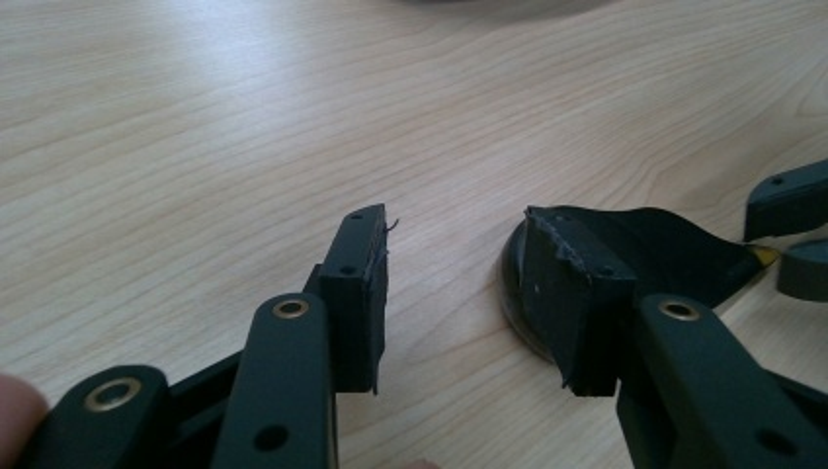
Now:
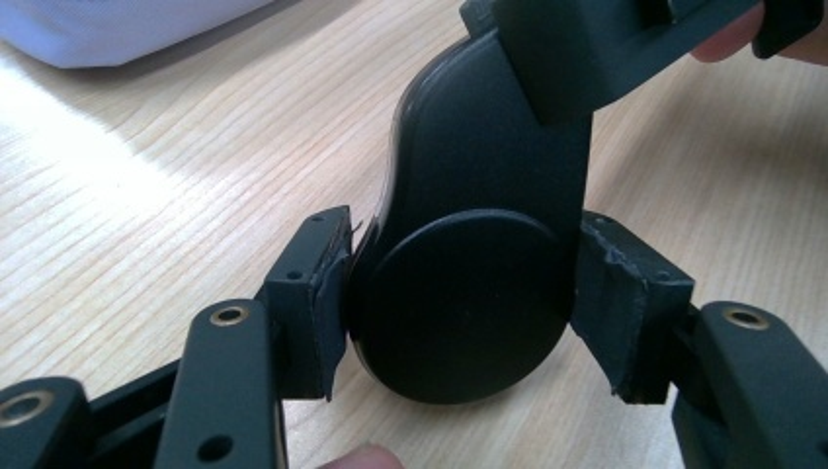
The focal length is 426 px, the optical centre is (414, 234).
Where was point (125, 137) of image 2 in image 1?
[423, 43]
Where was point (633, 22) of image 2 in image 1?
moved
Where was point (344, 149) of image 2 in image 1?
[590, 112]
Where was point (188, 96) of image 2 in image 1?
[469, 30]
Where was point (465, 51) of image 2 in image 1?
moved
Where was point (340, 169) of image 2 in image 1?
[586, 125]
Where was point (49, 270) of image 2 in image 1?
[372, 116]
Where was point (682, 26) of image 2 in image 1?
moved
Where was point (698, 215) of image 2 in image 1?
out of view
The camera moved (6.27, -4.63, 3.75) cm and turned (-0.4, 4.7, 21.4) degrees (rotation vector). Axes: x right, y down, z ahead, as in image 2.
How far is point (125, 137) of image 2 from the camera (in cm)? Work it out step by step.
Match in image 1: (423, 43)
Lens distortion: small
With the camera's turn undone = (423, 43) rotated by (0.4, -4.7, -21.4) degrees = (317, 54)
Shift in x = 317 - 125 = 192 px
Pixels from centre = 317 - 414 = -97 px
Depth = (focal length * move right - pixels from centre * move ahead) / shift = (426 * 6.27 - (-97) * 3.75) / 192 = (2671.02 - (-363.75)) / 192 = 3034.77 / 192 = 15.8 cm
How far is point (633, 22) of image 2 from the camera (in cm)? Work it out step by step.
Match in image 1: it moved, so can't triangulate
Depth by eye: about 6.2 cm
